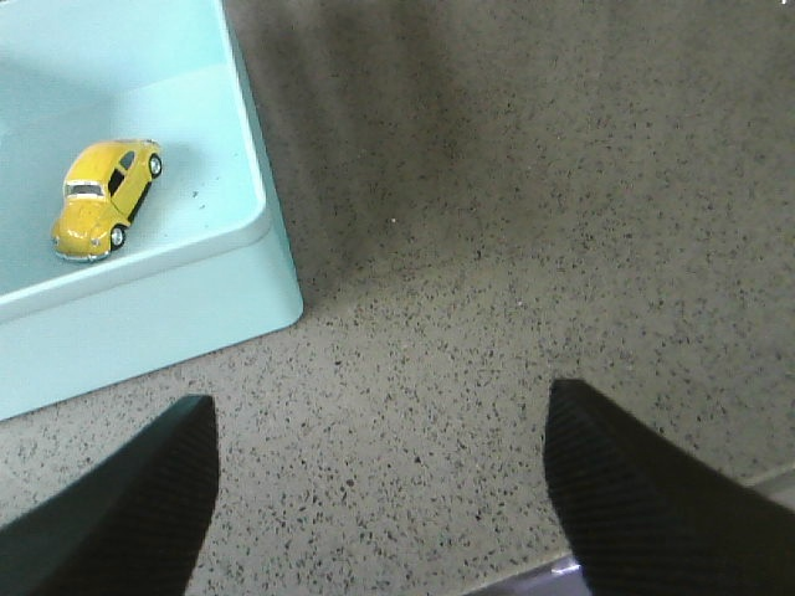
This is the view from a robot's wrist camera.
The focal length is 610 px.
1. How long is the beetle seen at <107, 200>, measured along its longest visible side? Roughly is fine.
Roughly 94 mm
